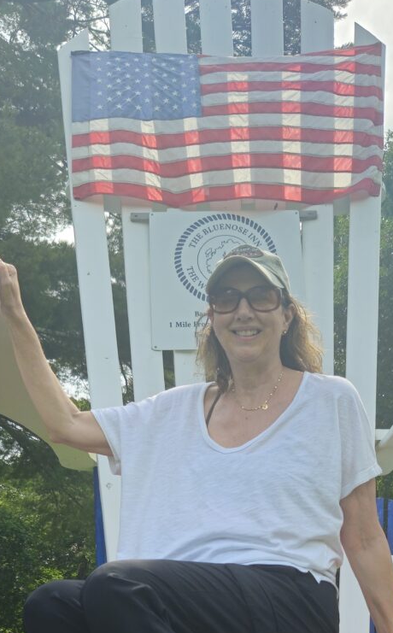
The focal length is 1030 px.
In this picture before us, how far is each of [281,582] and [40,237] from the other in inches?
288

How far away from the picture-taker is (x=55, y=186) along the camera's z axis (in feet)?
28.4

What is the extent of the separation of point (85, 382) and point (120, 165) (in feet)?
21.5

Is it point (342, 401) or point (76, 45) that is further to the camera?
point (76, 45)

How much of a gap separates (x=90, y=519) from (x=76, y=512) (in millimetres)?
211

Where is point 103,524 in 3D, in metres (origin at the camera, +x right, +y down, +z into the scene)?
(-0.26, 0.59, 2.91)

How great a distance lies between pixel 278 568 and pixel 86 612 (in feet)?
1.15

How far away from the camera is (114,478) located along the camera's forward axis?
9.58 ft

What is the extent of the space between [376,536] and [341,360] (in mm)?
12009

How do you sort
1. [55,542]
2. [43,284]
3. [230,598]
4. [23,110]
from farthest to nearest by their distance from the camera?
[55,542] → [23,110] → [43,284] → [230,598]

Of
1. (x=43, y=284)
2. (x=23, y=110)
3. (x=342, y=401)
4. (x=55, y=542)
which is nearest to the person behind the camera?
(x=342, y=401)

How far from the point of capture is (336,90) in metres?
3.38

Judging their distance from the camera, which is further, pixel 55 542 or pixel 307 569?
pixel 55 542

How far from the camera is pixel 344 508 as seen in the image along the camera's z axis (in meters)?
1.73

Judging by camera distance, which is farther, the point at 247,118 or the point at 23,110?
the point at 23,110

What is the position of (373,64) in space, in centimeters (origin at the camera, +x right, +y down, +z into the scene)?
(57, -81, 338)

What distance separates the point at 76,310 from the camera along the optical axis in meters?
8.46

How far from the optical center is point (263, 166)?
3284 millimetres

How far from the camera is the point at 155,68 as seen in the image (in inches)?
131

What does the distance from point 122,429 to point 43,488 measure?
809 cm

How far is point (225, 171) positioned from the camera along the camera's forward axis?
3.25m

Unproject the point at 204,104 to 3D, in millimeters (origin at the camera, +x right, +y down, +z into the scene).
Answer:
(27, -675, 3367)

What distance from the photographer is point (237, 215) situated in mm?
3247
